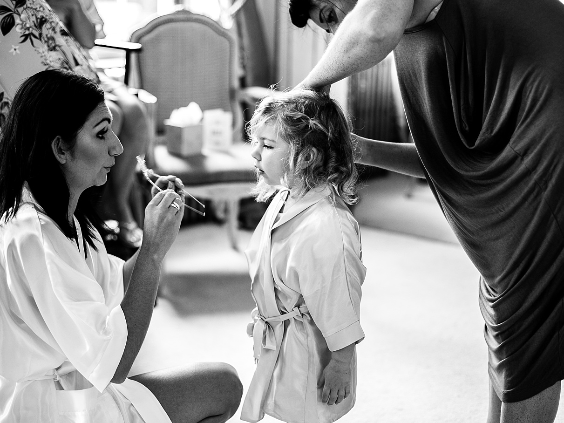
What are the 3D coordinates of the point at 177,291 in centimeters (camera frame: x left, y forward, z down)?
(46, 297, 35)

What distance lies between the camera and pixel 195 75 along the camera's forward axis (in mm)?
3498

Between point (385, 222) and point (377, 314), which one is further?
point (385, 222)

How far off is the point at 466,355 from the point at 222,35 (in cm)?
206

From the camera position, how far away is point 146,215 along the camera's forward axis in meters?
1.30

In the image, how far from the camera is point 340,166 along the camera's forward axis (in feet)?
4.65

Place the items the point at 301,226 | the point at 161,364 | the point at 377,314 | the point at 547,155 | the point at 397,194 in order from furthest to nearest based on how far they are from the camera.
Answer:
the point at 397,194
the point at 377,314
the point at 161,364
the point at 301,226
the point at 547,155

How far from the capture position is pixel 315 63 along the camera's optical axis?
424 centimetres

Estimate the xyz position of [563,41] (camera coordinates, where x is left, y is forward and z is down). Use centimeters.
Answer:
(-51, 120, -31)

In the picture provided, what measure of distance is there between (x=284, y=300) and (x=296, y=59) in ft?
10.2

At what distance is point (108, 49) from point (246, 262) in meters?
1.48

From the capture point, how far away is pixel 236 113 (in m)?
3.60

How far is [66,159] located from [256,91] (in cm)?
245

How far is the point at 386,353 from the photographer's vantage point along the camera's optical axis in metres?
2.42

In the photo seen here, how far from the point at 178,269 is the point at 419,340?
1.27m

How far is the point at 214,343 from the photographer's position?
247 cm

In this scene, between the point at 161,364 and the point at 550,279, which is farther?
the point at 161,364

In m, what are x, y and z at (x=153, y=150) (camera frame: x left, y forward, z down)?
(0.59, 3.13, -0.28)

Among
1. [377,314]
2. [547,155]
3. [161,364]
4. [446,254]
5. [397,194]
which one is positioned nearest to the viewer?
[547,155]

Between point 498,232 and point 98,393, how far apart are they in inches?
32.7

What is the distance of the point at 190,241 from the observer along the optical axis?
12.1 ft

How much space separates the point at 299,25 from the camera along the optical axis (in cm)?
143

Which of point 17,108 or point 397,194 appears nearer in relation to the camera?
point 17,108
